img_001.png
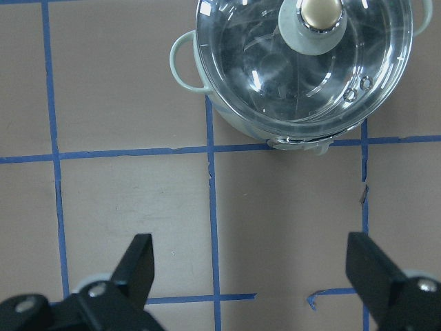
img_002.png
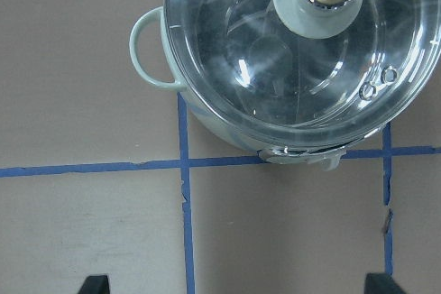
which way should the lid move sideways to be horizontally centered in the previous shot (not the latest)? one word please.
Left
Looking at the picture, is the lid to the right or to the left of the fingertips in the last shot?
Right
